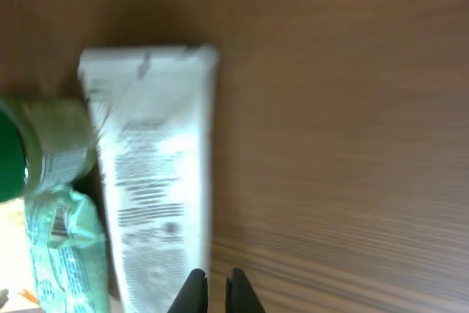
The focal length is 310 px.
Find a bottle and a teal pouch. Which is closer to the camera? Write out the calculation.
Bottle: at (5, 148), depth ≈ 16.6 cm
Teal pouch: at (66, 235), depth ≈ 22.3 cm
Comparison: 16.6 < 22.3
Closer to the camera: bottle
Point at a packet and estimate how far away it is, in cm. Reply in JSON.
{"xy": [148, 84], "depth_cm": 17.4}
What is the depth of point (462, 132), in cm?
13.9
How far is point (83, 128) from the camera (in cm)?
21.9
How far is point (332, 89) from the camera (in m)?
0.16
